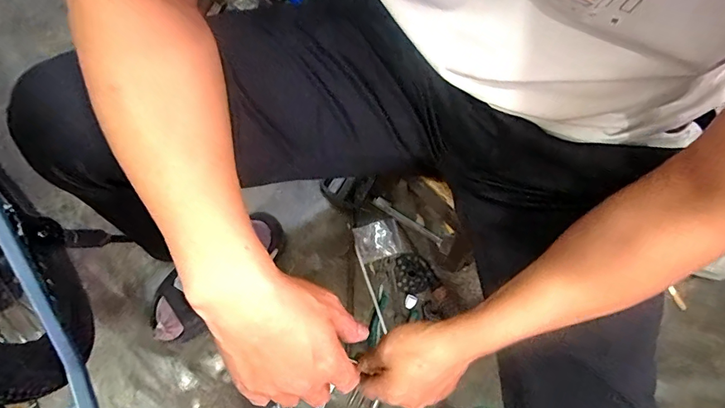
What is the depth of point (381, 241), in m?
0.81
